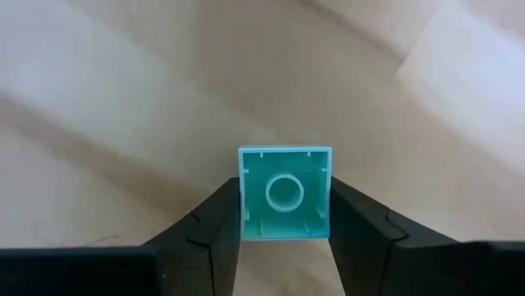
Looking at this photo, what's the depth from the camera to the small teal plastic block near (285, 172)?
About 0.092 metres.

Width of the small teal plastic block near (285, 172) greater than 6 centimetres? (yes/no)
No.

